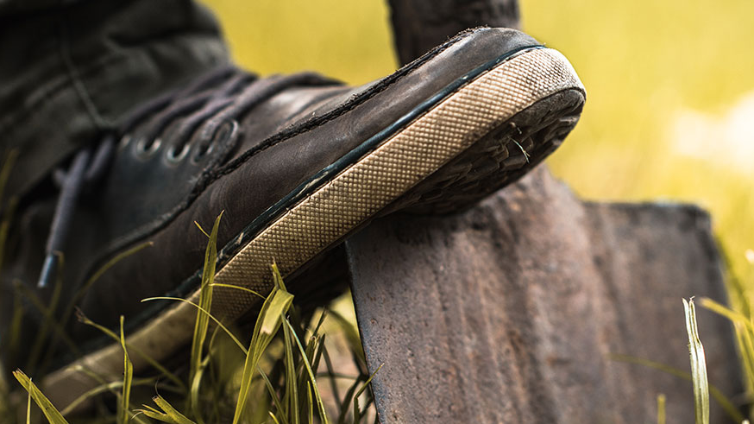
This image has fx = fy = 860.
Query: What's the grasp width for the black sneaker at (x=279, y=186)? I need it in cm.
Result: 10.9 centimeters.
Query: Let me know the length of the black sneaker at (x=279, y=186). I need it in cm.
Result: 27.9 centimeters.
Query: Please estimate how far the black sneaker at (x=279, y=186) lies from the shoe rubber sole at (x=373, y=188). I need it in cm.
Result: 4.9 centimeters.
